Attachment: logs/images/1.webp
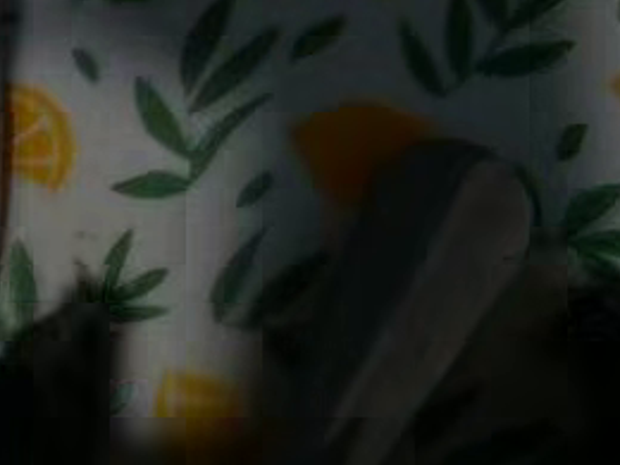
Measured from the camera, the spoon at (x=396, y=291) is 9.8 centimeters away.
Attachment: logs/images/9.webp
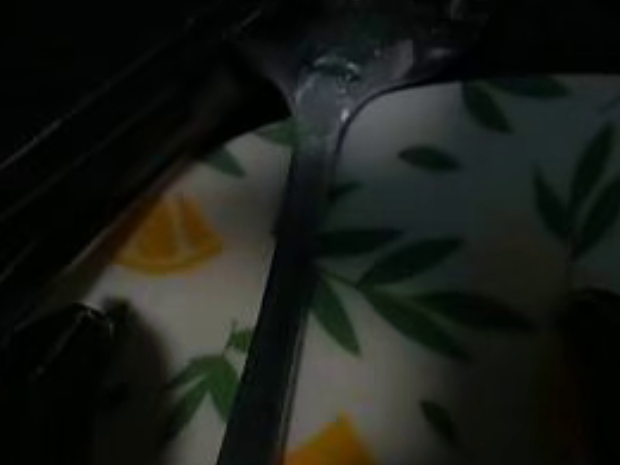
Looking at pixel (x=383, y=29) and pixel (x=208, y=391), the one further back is pixel (x=383, y=29).
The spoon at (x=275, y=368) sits 11.8 centimeters from the camera.
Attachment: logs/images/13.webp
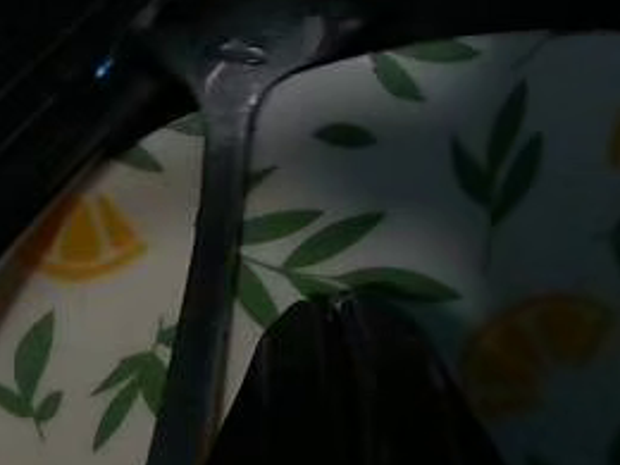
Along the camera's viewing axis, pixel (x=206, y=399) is 12.1 centimeters out.
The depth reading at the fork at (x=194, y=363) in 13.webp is 12.5 centimeters.
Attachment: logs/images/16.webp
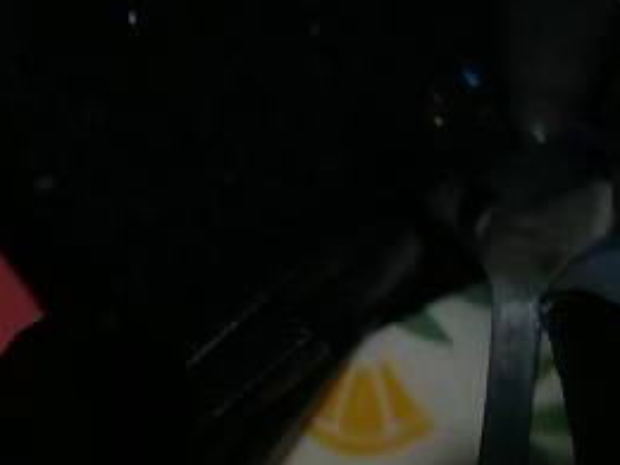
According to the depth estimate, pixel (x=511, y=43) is 17.0 centimeters from the camera.
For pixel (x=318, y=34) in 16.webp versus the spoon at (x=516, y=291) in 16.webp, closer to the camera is the spoon at (x=516, y=291) in 16.webp.
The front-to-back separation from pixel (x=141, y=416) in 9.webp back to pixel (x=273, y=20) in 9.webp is 3.3 centimeters.
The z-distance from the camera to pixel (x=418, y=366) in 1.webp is 10.1 centimeters.
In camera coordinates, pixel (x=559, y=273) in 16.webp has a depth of 13.9 centimeters.
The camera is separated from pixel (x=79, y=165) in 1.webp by 11.7 centimeters.
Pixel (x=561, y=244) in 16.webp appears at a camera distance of 14.0 centimeters.
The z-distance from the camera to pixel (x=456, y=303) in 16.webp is 13.9 centimeters.
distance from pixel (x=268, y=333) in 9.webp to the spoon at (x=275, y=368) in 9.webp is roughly 0.5 centimeters
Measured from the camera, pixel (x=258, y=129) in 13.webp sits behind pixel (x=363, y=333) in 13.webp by 4.3 centimeters.
